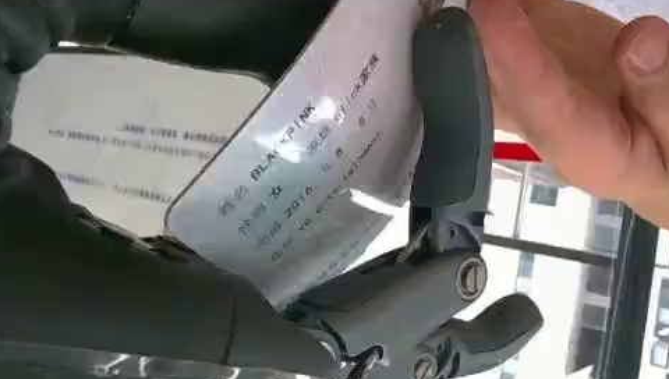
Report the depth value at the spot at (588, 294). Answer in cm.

336.2 cm from the camera.

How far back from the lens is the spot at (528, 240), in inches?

That's 144.5 in.

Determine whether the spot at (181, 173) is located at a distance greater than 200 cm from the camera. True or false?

True

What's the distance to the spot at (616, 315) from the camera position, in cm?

291.4 cm from the camera.

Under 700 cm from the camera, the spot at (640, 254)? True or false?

True

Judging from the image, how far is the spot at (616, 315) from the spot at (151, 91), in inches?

It comes to 125.7 in.

